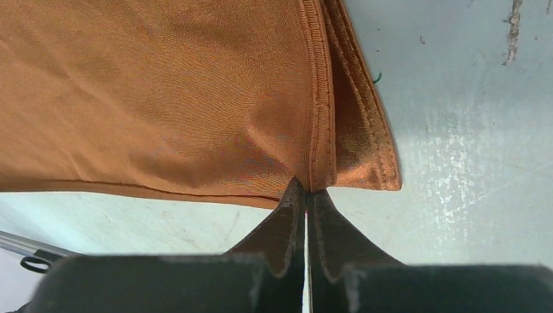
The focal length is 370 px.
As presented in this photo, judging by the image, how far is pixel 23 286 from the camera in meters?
0.822

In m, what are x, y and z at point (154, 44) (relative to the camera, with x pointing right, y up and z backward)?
(-0.048, 0.044, -0.148)

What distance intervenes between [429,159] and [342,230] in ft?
0.197

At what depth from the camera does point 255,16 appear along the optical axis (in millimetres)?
117

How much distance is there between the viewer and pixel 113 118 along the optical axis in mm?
207

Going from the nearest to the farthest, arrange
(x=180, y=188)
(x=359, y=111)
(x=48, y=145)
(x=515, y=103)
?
(x=515, y=103)
(x=359, y=111)
(x=180, y=188)
(x=48, y=145)

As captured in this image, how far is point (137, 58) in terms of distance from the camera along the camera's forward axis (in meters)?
0.160

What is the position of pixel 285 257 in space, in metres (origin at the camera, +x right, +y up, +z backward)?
(0.002, -0.020, -0.074)

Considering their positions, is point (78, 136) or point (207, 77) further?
point (78, 136)

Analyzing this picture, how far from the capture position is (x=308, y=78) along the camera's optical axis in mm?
123

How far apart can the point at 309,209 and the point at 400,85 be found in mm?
49

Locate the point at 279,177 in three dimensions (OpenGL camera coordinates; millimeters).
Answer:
(2, -10, -175)

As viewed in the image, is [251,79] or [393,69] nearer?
[393,69]

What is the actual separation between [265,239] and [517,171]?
0.092 metres

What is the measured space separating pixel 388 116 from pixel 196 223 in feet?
0.611

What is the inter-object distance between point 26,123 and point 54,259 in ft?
1.291

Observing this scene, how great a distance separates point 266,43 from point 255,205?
106mm

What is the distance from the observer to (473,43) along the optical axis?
9.4 cm

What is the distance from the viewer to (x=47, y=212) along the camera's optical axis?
16.80 inches

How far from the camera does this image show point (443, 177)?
0.136 meters

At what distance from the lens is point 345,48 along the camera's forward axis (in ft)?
0.364

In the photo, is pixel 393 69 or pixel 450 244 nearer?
pixel 393 69

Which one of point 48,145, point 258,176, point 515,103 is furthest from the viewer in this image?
point 48,145
